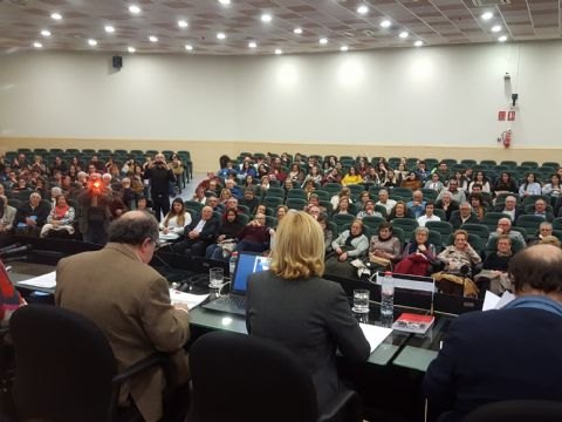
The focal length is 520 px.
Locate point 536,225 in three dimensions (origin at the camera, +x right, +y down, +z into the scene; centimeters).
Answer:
(360, 21, 722)

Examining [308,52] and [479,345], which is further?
[308,52]

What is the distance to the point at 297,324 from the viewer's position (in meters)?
2.07

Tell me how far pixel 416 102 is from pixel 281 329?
1446cm

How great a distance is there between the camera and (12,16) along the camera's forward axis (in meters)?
11.8

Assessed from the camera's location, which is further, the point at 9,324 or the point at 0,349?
the point at 0,349

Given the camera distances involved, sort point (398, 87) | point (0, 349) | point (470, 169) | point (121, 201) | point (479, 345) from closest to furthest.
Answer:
1. point (479, 345)
2. point (0, 349)
3. point (121, 201)
4. point (470, 169)
5. point (398, 87)

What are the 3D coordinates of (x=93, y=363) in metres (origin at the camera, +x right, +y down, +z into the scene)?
(-0.75, 0.61, 2.10)

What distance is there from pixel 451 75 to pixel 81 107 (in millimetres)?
12279

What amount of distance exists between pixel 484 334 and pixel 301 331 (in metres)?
0.74

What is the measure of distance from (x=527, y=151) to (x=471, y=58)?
3.07m

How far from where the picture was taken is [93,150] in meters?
17.9

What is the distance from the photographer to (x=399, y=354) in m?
2.41

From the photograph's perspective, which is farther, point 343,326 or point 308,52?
point 308,52

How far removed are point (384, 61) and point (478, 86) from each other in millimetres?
2875

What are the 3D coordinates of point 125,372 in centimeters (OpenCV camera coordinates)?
(-65, 67, 221)

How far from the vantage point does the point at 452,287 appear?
5.07m

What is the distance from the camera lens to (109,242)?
2462 mm

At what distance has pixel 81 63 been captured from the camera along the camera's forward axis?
17960mm

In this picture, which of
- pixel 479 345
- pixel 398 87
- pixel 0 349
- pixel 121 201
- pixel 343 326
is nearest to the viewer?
pixel 479 345

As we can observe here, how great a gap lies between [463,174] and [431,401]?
32.8 feet

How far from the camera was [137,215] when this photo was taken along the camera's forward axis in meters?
2.51

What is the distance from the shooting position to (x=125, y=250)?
7.86 feet
